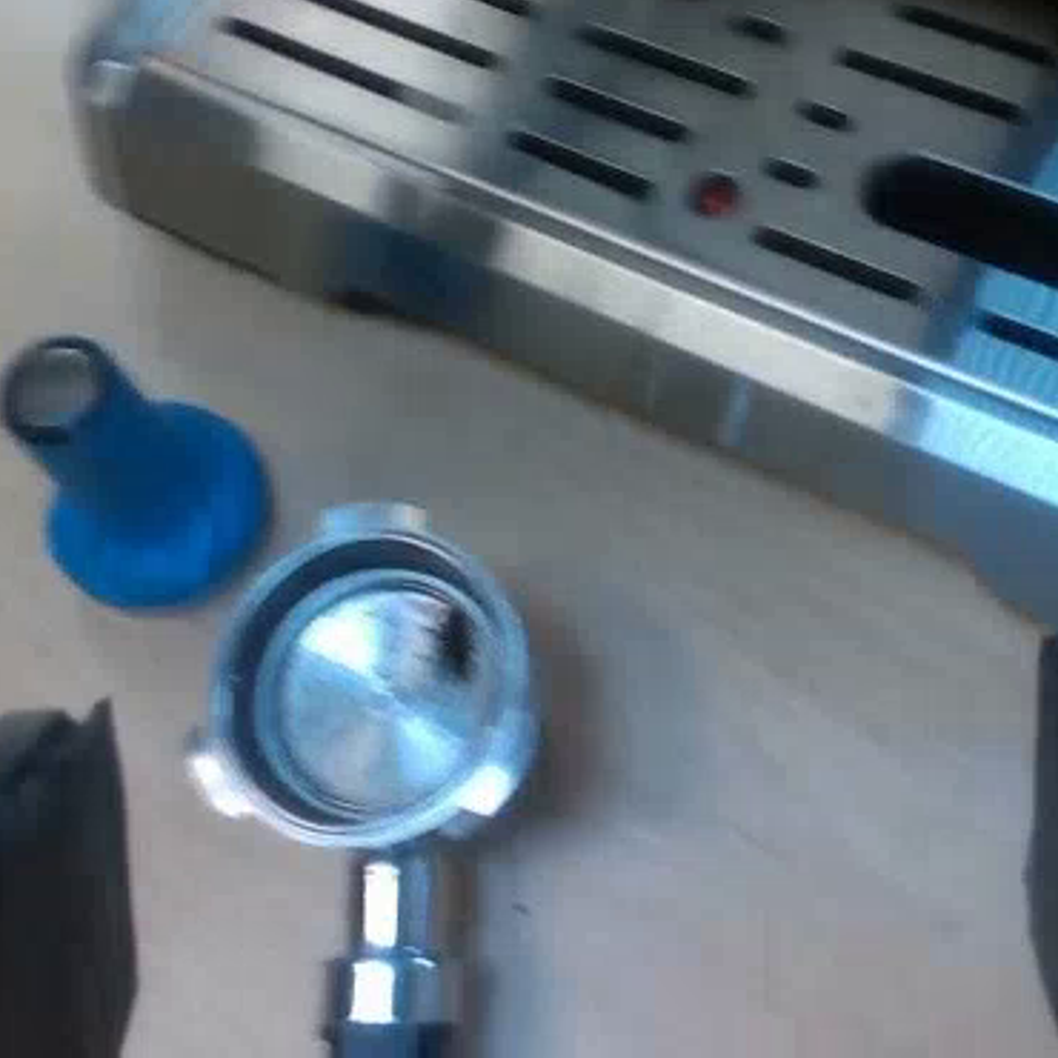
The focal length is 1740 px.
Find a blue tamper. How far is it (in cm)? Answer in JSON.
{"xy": [132, 487], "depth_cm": 37.4}
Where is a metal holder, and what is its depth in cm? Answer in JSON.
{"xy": [361, 701], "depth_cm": 33.7}
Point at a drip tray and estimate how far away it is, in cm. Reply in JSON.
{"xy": [807, 230], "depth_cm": 35.7}
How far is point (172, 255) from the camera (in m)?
0.449
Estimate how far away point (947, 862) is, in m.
0.351
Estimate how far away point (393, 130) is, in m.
0.386
